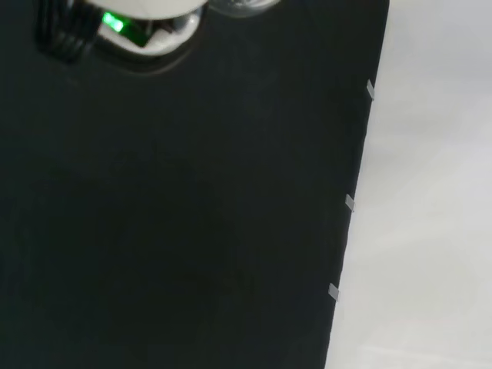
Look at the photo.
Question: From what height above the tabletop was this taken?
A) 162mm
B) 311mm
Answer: B

